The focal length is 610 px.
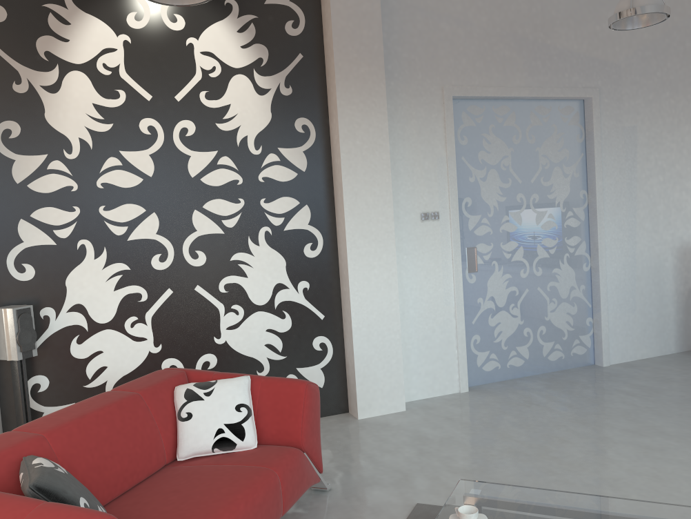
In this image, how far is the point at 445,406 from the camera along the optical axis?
15.8ft

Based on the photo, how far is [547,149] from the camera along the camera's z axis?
5.50 meters

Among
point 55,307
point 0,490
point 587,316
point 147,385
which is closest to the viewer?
point 0,490

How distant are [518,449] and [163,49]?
11.7 feet

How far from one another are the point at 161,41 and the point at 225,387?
2509mm

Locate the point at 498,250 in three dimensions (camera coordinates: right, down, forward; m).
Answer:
(1.34, -0.08, 5.36)

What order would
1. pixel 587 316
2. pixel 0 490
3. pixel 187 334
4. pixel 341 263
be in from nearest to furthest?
pixel 0 490 → pixel 187 334 → pixel 341 263 → pixel 587 316

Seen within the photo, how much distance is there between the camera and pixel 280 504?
279 centimetres

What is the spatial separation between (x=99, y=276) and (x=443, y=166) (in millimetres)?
2770

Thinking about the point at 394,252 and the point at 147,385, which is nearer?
the point at 147,385

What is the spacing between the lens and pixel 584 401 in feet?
15.5

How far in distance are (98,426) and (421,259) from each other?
2.96m

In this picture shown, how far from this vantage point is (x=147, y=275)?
4.27 m

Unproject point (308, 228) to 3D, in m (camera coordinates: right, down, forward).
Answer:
(-0.28, -0.23, 4.66)

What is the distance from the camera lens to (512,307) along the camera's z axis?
5.43 m

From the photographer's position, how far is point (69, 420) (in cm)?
264

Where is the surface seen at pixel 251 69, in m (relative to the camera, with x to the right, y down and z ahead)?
(-0.69, -1.39, 4.47)

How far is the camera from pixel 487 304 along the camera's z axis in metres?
5.34

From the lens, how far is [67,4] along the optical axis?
159 inches

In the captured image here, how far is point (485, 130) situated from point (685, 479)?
3.09 metres

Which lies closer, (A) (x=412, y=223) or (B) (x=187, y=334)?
(B) (x=187, y=334)

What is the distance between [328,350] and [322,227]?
3.15ft

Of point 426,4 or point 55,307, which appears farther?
point 426,4
